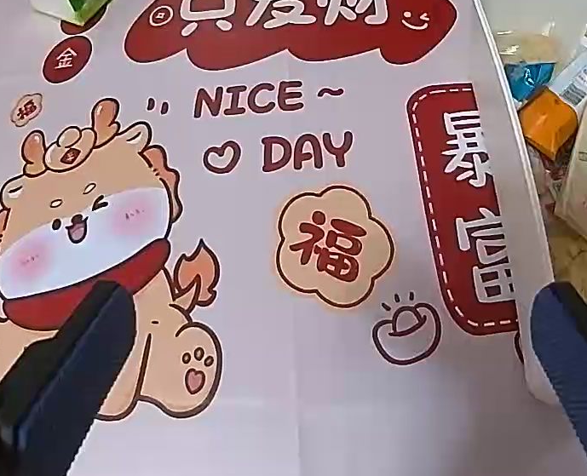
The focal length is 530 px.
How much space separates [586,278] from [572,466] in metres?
0.12

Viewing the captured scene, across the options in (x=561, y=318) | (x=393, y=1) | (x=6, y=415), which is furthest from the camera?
(x=393, y=1)

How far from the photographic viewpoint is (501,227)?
35.6 centimetres

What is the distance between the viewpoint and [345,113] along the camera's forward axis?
16.18 inches

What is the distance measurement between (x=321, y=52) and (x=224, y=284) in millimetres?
223

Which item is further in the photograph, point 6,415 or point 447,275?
point 447,275

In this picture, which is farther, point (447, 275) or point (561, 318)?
point (447, 275)

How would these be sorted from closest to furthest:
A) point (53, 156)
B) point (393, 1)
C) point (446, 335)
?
1. point (446, 335)
2. point (53, 156)
3. point (393, 1)

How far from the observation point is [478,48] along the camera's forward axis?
1.185ft

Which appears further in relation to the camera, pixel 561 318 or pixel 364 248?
pixel 364 248

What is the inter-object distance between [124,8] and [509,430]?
52.1cm

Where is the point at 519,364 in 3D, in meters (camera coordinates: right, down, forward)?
(0.144, 0.088, 0.315)

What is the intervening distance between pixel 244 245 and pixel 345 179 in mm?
89

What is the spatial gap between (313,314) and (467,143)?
17.7cm

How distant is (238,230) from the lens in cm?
37.8

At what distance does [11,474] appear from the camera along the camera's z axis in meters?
0.07

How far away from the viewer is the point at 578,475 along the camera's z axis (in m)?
0.28

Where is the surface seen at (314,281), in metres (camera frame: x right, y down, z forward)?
(0.014, 0.030, 0.356)

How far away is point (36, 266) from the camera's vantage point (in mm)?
380

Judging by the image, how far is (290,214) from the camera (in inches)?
14.88

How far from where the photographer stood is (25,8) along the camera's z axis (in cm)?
52.1

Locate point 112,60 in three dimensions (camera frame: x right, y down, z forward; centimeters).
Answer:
(-17.7, -16.5, 46.4)

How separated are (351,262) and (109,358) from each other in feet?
0.87
